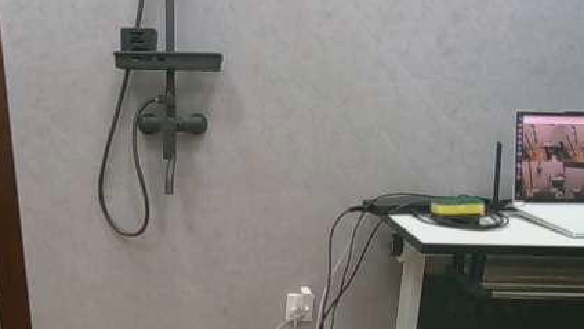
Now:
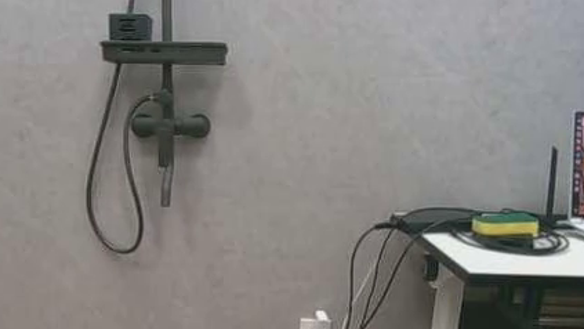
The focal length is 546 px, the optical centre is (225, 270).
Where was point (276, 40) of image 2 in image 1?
[264, 50]
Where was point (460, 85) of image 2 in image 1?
[423, 88]
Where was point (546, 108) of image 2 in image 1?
[496, 108]
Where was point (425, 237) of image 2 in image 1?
[392, 217]
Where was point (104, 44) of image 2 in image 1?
[116, 54]
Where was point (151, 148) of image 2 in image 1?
[156, 143]
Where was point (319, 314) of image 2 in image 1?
[303, 289]
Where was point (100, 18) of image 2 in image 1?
[112, 31]
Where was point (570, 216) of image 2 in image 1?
[514, 200]
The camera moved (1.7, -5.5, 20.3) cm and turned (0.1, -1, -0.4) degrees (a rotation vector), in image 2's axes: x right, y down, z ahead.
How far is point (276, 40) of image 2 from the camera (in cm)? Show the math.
Match in image 1: (264, 50)
Lens distortion: small
With the camera's turn undone = (264, 50) rotated by (-0.1, 1, 0.4) degrees = (275, 51)
Parallax in y = 51 - 40 = 11 px
Pixels from centre = 51 - 270 = -219 px
Depth = (focal length · move down - pixels from centre · move ahead) / parallax = (546 · (-5.5) - (-219) · 20.3) / 11 = (-3003 - (-4445.7)) / 11 = 1442.7 / 11 = 131.2 cm
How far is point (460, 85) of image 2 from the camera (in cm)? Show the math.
Match in image 1: (423, 88)
Lens distortion: small
With the camera's turn undone = (423, 88) rotated by (-0.1, 1, 0.4) degrees = (435, 89)
Parallax in x = 435 - 460 = -25 px
Pixels from centre = 435 - 225 = 210 px
Depth = (focal length · move right - pixels from centre · move ahead) / parallax = (546 · 1.7 - 210 · 20.3) / (-25) = (928.2 - 4263) / (-25) = -3334.8 / (-25) = 133.4 cm
